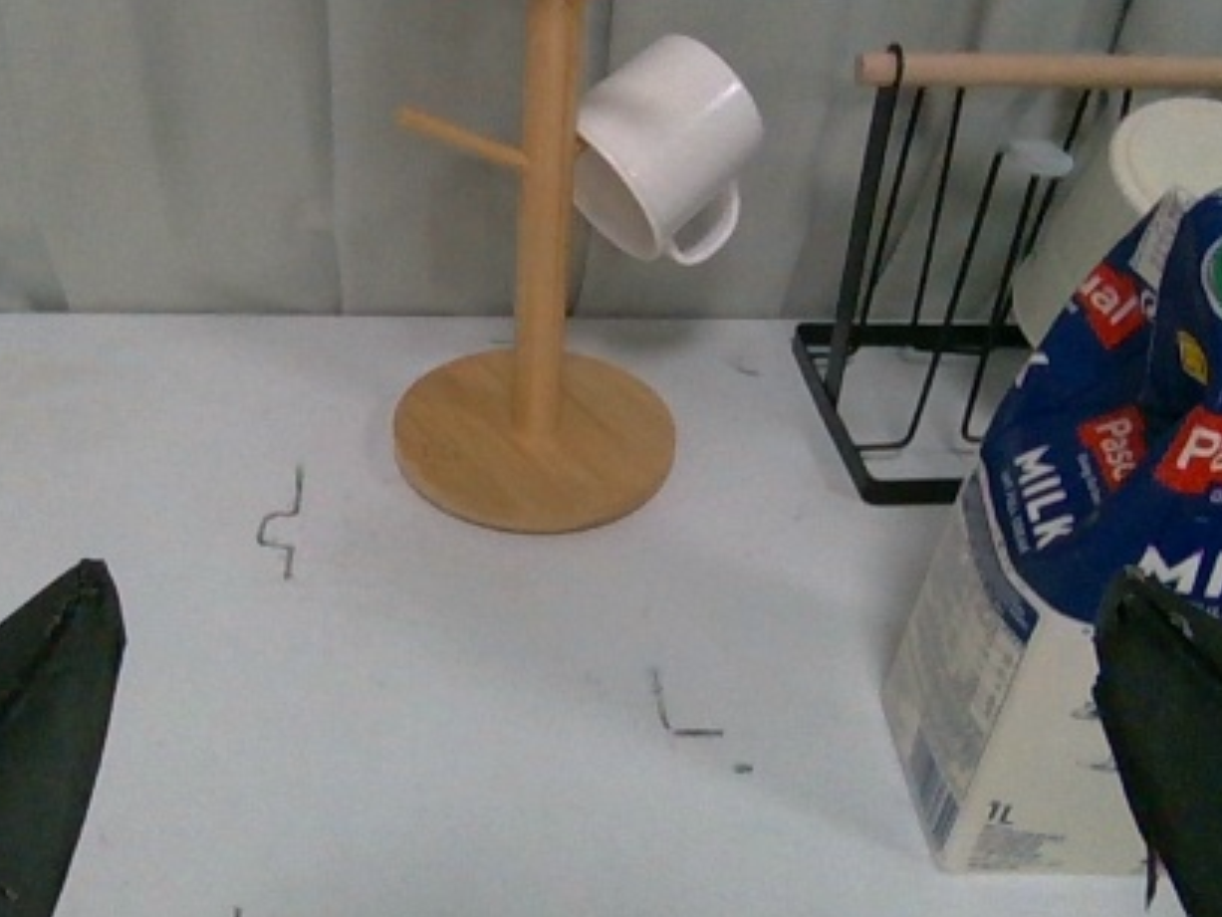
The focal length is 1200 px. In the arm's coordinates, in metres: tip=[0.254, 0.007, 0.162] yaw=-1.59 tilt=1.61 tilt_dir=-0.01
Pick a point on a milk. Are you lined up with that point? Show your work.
Milk: at (1136, 533)
Where the gripper would land if lowered straight down: below the picture
Offset right in the picture: about 0.147 m
Offset up in the picture: about 0.141 m
Picture right, in the arm's axes = (cos(yaw), sin(yaw)) = (cos(-1.59), sin(-1.59)) = (-0.019, -1.000)
Picture up, in the arm's axes = (-sin(yaw), cos(yaw)) = (1.000, -0.019)
Move = offset right * picture right + offset up * picture up = 0.147 * (-0.019, -1.000) + 0.141 * (1.000, -0.019) = (0.138, -0.150) m
Goal = tip + move = (0.254, 0.007) + (0.138, -0.150) = (0.392, -0.143) m
Length of the move = sqrt(0.138^2 + (-0.150)^2) = 0.204 m
Lined up (within 0.02 m)? 0.204 >= 0.02, so no
